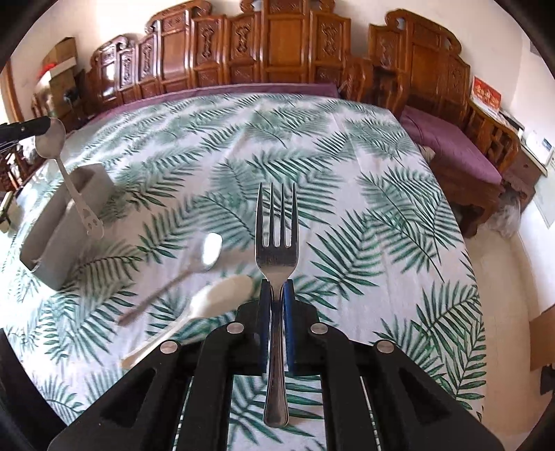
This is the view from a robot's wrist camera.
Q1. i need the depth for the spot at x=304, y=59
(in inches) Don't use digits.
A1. Thirty-four inches

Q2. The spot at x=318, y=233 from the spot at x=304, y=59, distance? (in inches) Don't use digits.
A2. Forty-five inches

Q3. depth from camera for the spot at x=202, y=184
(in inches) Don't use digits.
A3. Eleven inches

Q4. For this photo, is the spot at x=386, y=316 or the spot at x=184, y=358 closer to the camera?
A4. The spot at x=184, y=358

